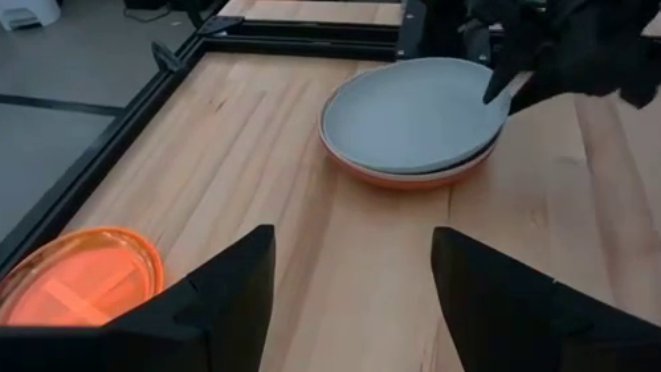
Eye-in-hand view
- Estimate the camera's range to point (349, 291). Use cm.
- 37.3 centimeters
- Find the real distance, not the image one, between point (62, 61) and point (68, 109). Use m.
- 0.555 meters
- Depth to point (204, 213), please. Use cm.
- 44.6 centimeters
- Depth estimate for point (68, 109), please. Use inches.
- 84.1 inches
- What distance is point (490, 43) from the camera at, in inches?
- 23.4 inches
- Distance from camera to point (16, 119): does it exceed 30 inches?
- yep
